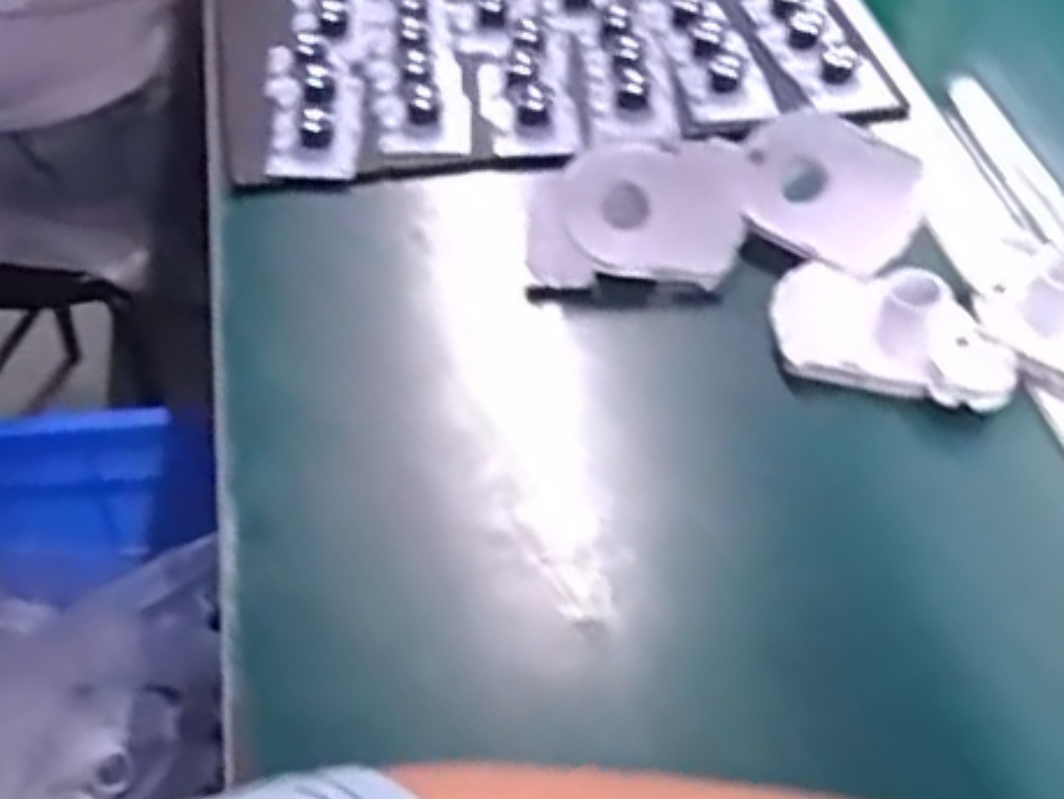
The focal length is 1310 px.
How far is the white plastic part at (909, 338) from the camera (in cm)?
58.1
